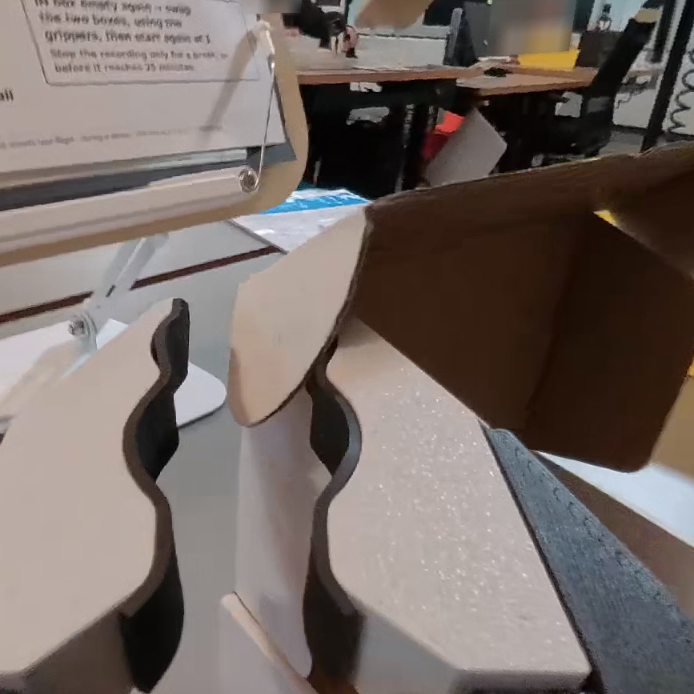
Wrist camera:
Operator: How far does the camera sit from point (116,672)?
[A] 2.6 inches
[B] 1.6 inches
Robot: [A]
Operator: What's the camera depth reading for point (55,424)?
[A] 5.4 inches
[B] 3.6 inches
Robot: [B]
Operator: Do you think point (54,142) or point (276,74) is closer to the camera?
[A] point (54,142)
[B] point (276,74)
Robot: [A]
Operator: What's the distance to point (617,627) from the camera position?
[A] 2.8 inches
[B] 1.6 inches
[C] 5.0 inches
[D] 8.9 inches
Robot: [A]
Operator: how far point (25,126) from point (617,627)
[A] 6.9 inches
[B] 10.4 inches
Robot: [B]
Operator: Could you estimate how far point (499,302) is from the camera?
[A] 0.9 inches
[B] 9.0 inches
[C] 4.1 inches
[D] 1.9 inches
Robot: [B]
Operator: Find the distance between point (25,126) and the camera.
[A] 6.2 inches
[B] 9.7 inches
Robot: [B]
